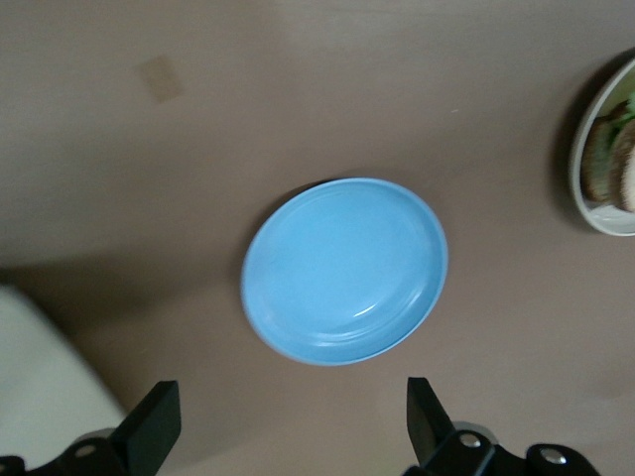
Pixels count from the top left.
Which of these two is further from the camera: the point at (86, 286), the point at (537, 316)? Answer in a sentence. The point at (537, 316) lies farther out.
What's the as-the-crow-flies distance from the point at (537, 316) to the point at (190, 342)? Roughly is fine. Tell me briefly. ~0.41 m
Is the point at (306, 92) less than 0.6 m from the camera? yes
Work out whether the point at (397, 356) or the point at (581, 54) is the more distant one. Answer in a sentence. The point at (397, 356) is further.
